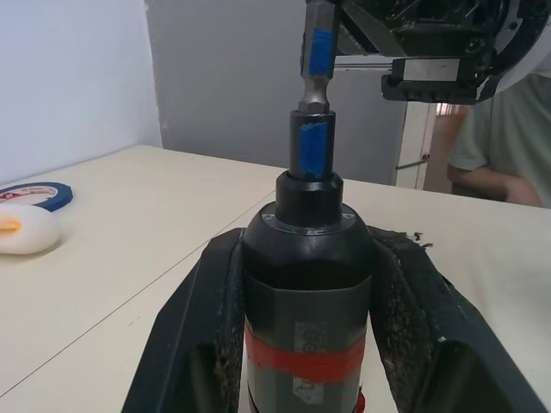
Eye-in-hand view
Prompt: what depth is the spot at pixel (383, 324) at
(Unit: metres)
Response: 0.08 m

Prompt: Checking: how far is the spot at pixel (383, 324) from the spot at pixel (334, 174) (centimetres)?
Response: 4 cm

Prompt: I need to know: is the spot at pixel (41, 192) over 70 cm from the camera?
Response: no

